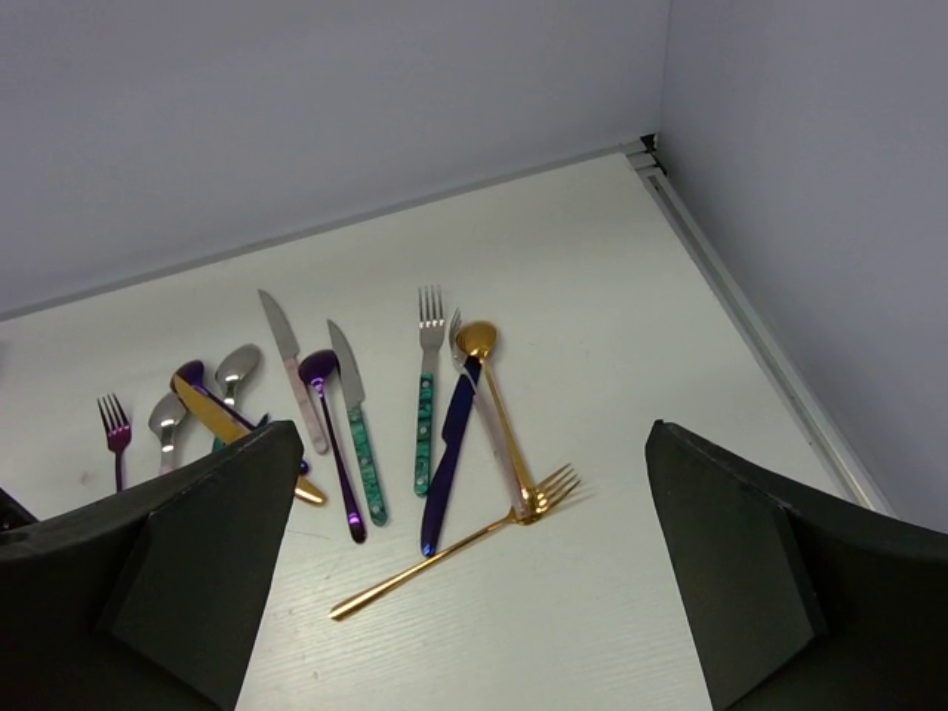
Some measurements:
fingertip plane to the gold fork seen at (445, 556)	91 millimeters
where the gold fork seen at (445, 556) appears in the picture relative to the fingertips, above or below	below
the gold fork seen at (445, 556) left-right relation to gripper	left
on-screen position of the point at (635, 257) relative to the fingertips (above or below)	above
